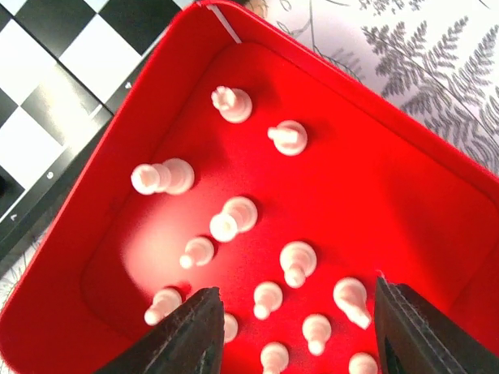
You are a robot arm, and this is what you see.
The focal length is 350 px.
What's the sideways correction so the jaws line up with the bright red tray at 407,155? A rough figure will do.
right: 5 cm
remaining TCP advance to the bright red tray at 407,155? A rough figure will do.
10 cm
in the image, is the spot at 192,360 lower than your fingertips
yes
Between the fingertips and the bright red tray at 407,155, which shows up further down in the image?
the fingertips
